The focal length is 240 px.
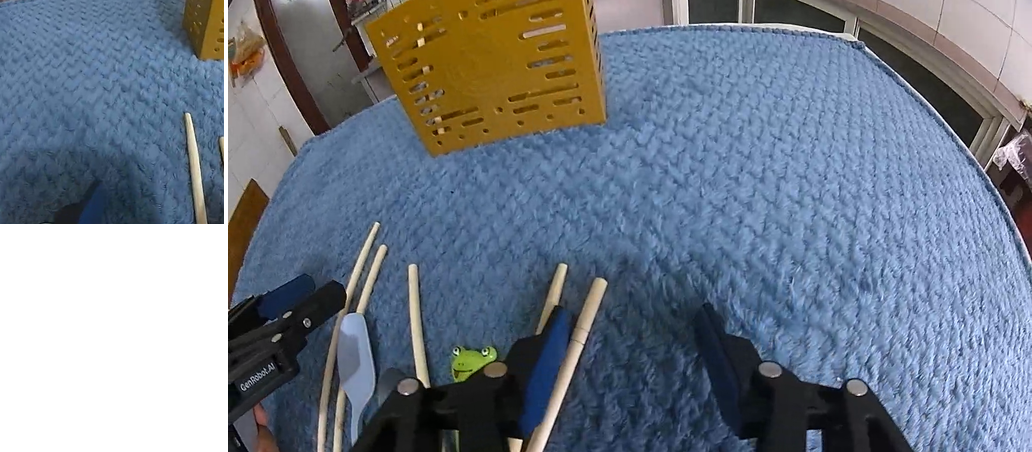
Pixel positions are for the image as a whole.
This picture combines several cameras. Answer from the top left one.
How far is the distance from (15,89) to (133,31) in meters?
0.135

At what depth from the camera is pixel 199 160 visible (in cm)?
14.0

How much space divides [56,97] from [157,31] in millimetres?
131

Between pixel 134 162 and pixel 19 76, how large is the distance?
140mm

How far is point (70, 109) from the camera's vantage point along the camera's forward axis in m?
0.179

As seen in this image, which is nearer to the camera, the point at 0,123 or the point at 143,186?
the point at 143,186

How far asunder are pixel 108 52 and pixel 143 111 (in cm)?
8.0

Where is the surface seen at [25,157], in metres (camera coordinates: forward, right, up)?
(0.156, -0.062, -0.031)

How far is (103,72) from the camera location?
0.203 m

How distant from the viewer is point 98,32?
24.8 cm

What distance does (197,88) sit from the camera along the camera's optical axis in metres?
0.182

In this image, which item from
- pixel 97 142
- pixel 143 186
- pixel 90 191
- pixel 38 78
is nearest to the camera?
pixel 90 191

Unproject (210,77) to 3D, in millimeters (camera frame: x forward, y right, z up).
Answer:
(190, 84, 31)

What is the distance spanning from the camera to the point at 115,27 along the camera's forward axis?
0.252 m

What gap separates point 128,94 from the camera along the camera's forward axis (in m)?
0.184

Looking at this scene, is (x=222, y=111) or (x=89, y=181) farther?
(x=222, y=111)

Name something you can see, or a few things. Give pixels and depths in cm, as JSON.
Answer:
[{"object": "blue towel", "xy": [50, 111], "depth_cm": 18.1}]

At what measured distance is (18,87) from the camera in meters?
0.203
